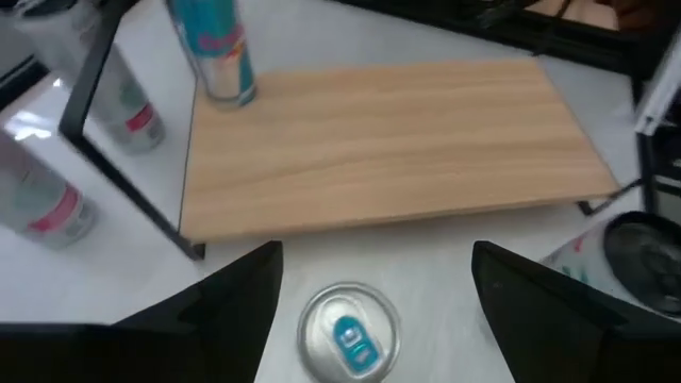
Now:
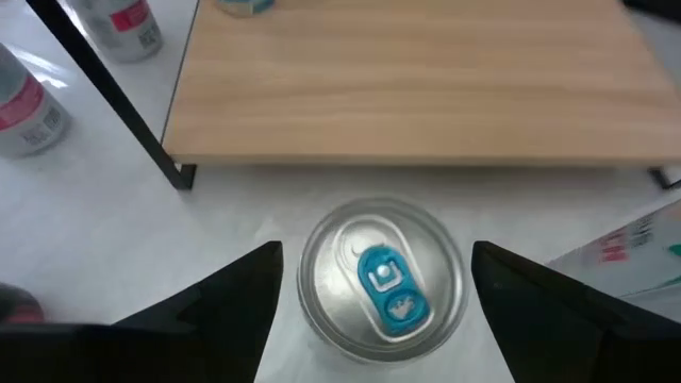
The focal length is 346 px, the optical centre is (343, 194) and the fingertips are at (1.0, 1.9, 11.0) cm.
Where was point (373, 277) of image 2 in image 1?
[343, 337]
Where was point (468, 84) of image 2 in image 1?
[421, 149]
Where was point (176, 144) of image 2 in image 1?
[191, 229]
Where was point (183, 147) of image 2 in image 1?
[197, 231]
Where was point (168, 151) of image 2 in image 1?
[185, 236]
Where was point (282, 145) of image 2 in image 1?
[276, 220]
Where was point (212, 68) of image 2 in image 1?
[213, 160]
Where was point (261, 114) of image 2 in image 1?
[257, 195]
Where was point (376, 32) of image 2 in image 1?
[342, 111]
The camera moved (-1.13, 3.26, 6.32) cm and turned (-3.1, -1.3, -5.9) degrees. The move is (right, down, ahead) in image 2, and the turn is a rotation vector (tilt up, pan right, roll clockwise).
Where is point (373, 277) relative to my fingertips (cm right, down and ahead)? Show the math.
Match in image 1: (343, 337)
Lens distortion: small
Without the rotation = (343, 337) rotated by (3.1, 1.3, 5.9) degrees = (337, 315)
Shift in y = 315 − 277 = 38 px
Pixels from centre = 315 − 194 = 121 px
Depth = (focal length × move down − pixels from centre × move ahead) / shift = (346 × 3.26 − 121 × 6.32) / 38 = (1127.96 − 764.72) / 38 = 363.24 / 38 = 9.6 cm
Right of the camera = (x − centre x) × depth / focal length = (373 − 343) × 9.6 / 346 = 0.8 cm
Down from the camera = (y − centre y) × depth / focal length = (277 − 194) × 9.6 / 346 = 2.3 cm
Offset = (right, down, depth) − fingertips = (0.8, 2.3, 9.6) − (1.0, 1.9, 11.0) = (-0.2, 0.4, -1.4) cm
Between the fingers? yes
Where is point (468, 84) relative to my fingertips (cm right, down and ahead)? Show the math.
Match in image 1: (421, 149)
Lens distortion: small
Without the rotation = (421, 149) rotated by (3.1, 1.3, 5.9) degrees = (435, 138)
Shift in y = 138 − 84 = 54 px
Pixels from centre = 138 − 194 = -56 px
Depth = (focal length × move down − pixels from centre × move ahead) / shift = (346 × 3.26 − (-56) × 6.32) / 54 = (1127.96 − (-353.92)) / 54 = 1481.88 / 54 = 27.4 cm
Right of the camera = (x − centre x) × depth / focal length = (468 − 343) × 27.4 / 346 = 9.9 cm
Down from the camera = (y − centre y) × depth / focal length = (84 − 194) × 27.4 / 346 = -8.7 cm
Offset = (right, down, depth) − fingertips = (9.9, -8.7, 27.4) − (1.0, 1.9, 11.0) = (8.9, -10.6, 16.4) cm
Between the fingers? no
